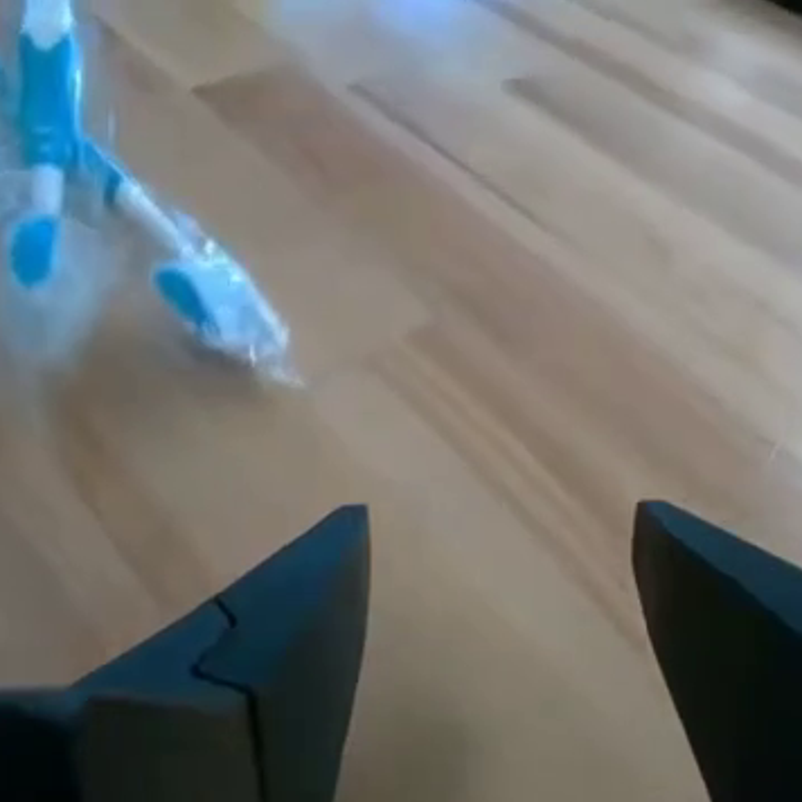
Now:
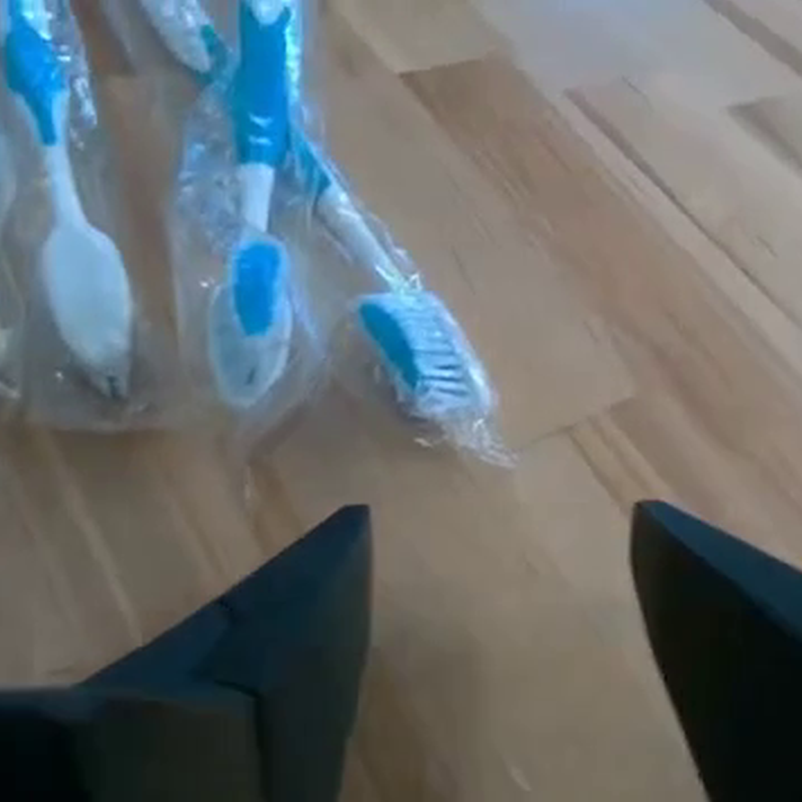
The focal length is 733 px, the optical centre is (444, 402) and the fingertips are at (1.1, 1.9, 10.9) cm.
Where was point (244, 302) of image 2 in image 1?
[20, 260]
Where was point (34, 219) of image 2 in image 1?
out of view
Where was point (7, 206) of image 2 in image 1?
out of view
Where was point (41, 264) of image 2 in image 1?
out of view
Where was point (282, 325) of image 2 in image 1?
[63, 275]
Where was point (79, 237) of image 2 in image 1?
out of view
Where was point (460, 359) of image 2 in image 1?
[249, 300]
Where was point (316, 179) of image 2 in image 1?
[105, 174]
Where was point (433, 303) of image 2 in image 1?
[224, 262]
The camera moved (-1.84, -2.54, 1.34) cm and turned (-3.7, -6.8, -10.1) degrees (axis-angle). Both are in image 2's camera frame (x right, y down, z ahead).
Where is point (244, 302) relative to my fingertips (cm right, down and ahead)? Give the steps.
Same point in image 1: (20, 260)
Lens distortion: small
With the camera's turn undone = (20, 260) rotated by (3.7, 6.8, 10.1) degrees = (156, 158)
Disparity in y = 158 - 302 = -144 px
Pixels from centre = 158 - 402 = -244 px
Depth = (focal length * move down - pixels from centre * move ahead) / disparity = (733 * (-2.54) - (-244) * 1.34) / (-144) = (-1861.82 - (-326.96)) / (-144) = -1534.86 / (-144) = 10.7 cm
Right of the camera = (x - centre x) * depth / focal length = (244 - 444) * 10.7 / 733 = -2.9 cm
Down from the camera = (y - centre y) * depth / focal length = (302 - 402) * 10.7 / 733 = -1.5 cm
From the fingertips = (right, down, depth) - fingertips = (-2.9, -1.5, 10.7) - (1.1, 1.9, 10.9) = (-4.0, -3.4, -0.2) cm
Between the fingers? no
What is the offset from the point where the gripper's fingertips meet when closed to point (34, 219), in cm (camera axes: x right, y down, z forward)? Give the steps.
Same point in image 1: out of view, so can't triangulate
Depth by eye ≈ 12.9 cm
Right of the camera = (x - centre x) * depth / focal length = (34 - 444) * 12.9 / 733 = -7.2 cm
Down from the camera = (y - centre y) * depth / focal length = (219 - 402) * 12.9 / 733 = -3.2 cm
From the fingertips = (right, down, depth) - fingertips = (-7.2, -3.2, 12.9) - (1.1, 1.9, 10.9) = (-8.3, -5.1, 2.0) cm
Between the fingers? no
